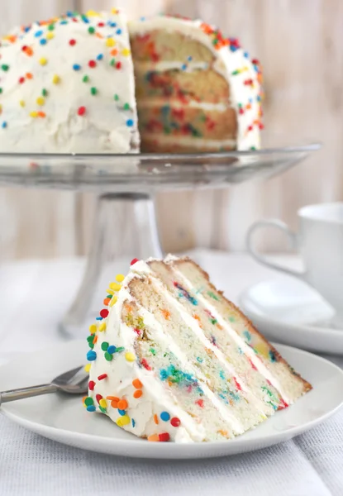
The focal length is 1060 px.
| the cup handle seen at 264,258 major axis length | 1.9 inches |
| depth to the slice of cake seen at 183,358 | 20.0 inches |
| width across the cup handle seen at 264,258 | 1.2 inches |
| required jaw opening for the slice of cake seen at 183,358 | 3.1 inches |
